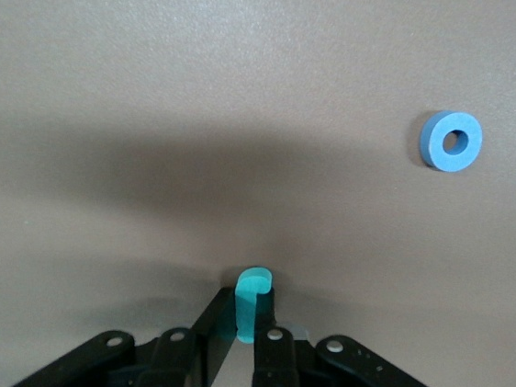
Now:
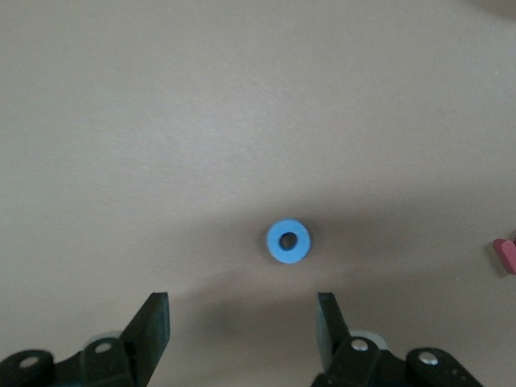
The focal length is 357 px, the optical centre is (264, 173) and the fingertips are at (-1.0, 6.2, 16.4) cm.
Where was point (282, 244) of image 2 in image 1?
[445, 146]
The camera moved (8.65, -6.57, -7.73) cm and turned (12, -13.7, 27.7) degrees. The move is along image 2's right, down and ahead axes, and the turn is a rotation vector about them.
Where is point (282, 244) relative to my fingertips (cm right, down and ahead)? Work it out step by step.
Same point in image 1: (445, 146)
Lens distortion: small
With the camera's turn undone = (445, 146) rotated by (-12, 13.7, -27.7) degrees = (539, 105)
Disparity in x = 539 - 282 = 257 px
Pixels from centre = 539 - 264 = 275 px
Depth = (focal length · move right - pixels from centre · move ahead) / disparity = (357 · 8.65 - 275 · (-7.73)) / 257 = (3088.05 - (-2125.75)) / 257 = 5213.8 / 257 = 20.3 cm
Right of the camera = (x - centre x) · depth / focal length = (282 - 264) · 20.3 / 357 = 1.0 cm
Down from the camera = (y - centre y) · depth / focal length = (244 - 173) · 20.3 / 357 = 4.0 cm
From the fingertips = (right, down, depth) - fingertips = (1.0, 4.0, 20.3) - (-1.0, 6.2, 16.4) = (2.0, -2.2, 3.9) cm
Would the fingertips close on that exact spot? no
